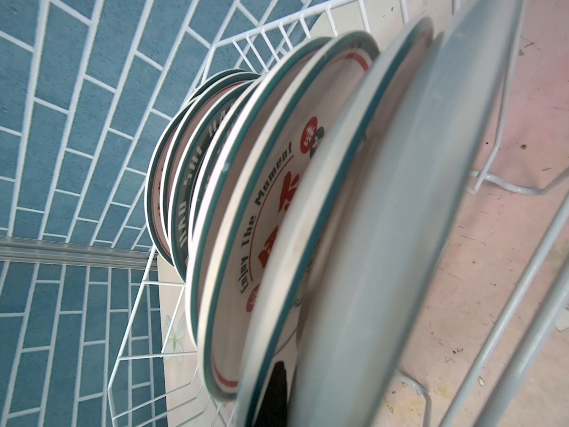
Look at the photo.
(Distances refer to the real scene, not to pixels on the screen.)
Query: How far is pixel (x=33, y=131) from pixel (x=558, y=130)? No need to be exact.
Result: The distance separating pixel (x=33, y=131) and pixel (x=558, y=130) is roughly 0.58 metres.
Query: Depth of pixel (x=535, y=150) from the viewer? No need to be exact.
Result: The depth at pixel (x=535, y=150) is 0.16 metres.
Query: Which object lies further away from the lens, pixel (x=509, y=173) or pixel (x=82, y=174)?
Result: Measured from the camera, the farther of pixel (x=509, y=173) and pixel (x=82, y=174) is pixel (x=82, y=174).
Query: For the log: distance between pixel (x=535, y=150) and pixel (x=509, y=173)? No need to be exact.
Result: From pixel (x=535, y=150) to pixel (x=509, y=173) it is 0.02 metres.
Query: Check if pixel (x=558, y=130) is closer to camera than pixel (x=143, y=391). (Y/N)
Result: Y
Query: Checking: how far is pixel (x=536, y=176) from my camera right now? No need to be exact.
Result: Pixel (x=536, y=176) sits 0.16 metres from the camera.
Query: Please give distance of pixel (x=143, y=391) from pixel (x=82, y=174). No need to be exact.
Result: The distance from pixel (x=143, y=391) to pixel (x=82, y=174) is 0.41 metres.
